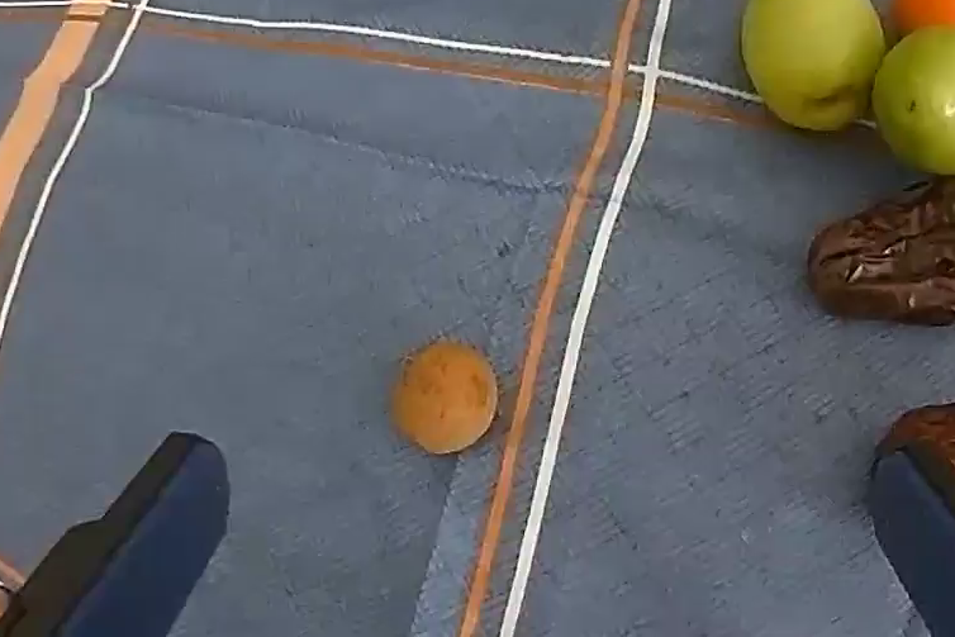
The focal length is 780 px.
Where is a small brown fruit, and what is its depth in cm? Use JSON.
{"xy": [445, 398], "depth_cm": 17.1}
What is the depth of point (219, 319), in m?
0.207
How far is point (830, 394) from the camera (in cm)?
17.5
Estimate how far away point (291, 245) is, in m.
0.213
